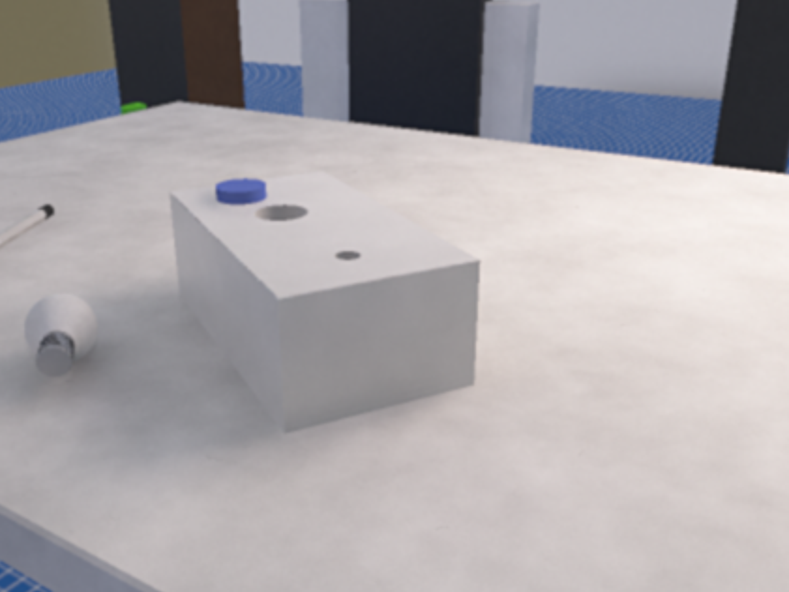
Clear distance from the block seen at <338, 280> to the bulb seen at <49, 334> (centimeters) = 6
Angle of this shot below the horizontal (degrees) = 23
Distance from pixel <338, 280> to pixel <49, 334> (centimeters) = 15
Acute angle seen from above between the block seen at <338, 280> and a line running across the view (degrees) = 62
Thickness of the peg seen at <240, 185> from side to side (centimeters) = 3
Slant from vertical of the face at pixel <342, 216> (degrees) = 90
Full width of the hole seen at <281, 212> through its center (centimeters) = 3
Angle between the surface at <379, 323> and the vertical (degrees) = 0
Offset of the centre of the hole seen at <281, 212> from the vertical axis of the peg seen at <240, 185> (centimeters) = 4
